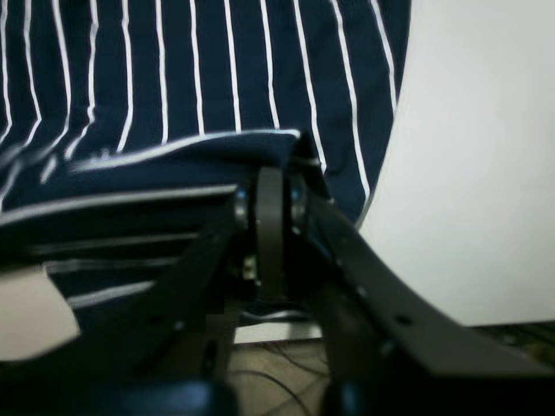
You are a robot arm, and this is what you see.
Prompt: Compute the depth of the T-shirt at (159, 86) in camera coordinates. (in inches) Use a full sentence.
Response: The distance from the camera to the T-shirt at (159, 86) is 8.9 inches.

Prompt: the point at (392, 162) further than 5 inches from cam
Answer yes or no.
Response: yes

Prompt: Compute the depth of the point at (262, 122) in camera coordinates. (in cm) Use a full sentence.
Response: From the lens, the point at (262, 122) is about 21.6 centimetres away.

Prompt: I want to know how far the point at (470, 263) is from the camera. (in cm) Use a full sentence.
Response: The point at (470, 263) sits 19.2 centimetres from the camera.

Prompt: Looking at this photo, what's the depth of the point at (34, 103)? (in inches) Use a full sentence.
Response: The distance between the lens and the point at (34, 103) is 9.4 inches.

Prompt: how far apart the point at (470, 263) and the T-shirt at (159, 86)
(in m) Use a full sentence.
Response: As the crow flies, the point at (470, 263) to the T-shirt at (159, 86) is 0.238 metres.

